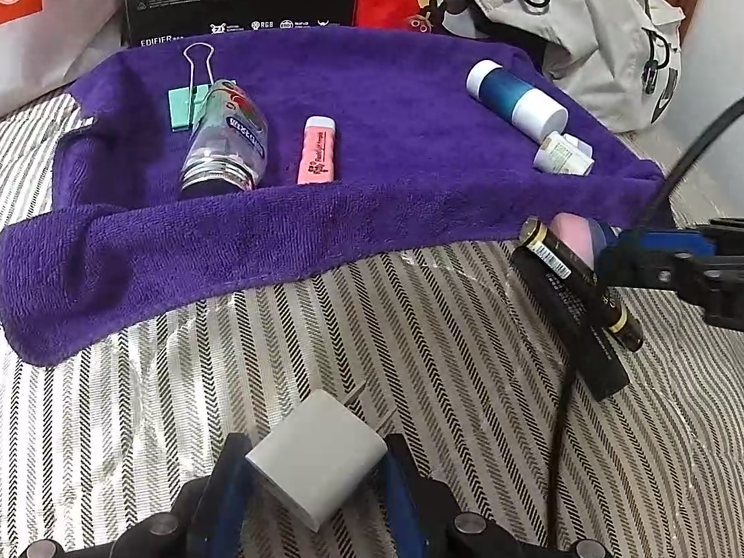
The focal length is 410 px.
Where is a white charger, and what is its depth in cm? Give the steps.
Pixel: (322, 451)
Opposite edges: (280, 423), (353, 490)
Apparent size = sqrt((353 - 280)^2 + (490 - 423)^2) = 99 px
Real size ≈ 2.6 cm
Distance = focal length * real size / apparent size = 410 * 2.6 / 99 = 10.8 cm
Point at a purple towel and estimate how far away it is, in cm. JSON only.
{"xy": [435, 180], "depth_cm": 14.9}
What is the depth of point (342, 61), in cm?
26.5
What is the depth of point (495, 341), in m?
0.15
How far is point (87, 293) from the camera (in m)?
0.13
